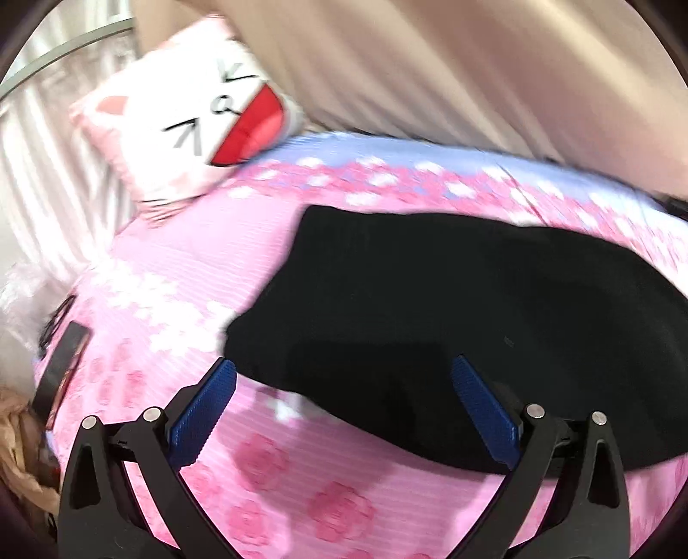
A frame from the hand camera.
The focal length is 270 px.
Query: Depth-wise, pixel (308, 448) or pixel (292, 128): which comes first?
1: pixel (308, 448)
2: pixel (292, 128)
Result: 1: pixel (308, 448)
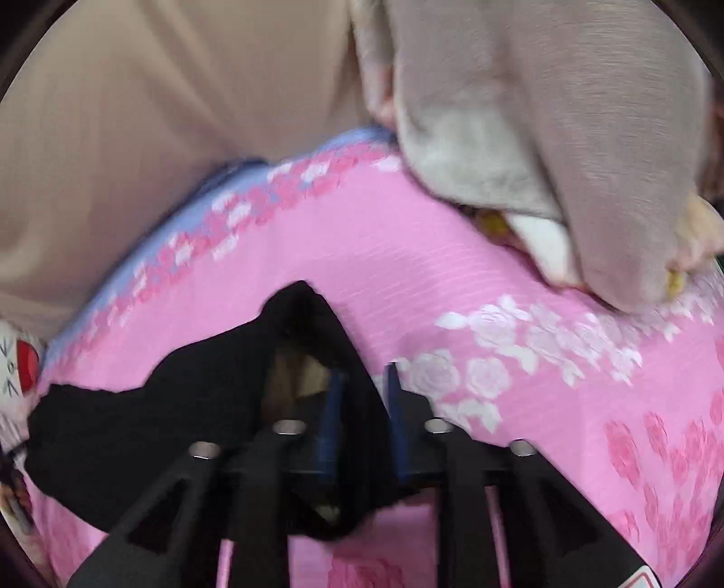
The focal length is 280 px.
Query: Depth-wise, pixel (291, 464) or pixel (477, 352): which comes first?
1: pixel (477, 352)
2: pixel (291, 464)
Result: 2: pixel (291, 464)
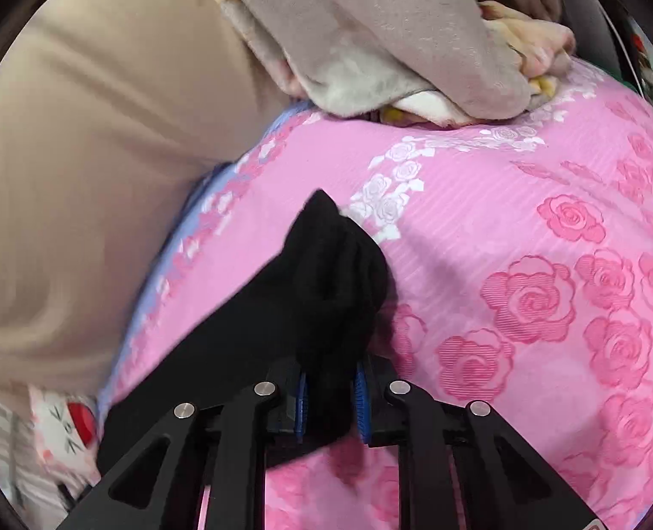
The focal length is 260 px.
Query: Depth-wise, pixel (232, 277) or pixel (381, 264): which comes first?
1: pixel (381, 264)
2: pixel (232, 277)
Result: 1: pixel (381, 264)
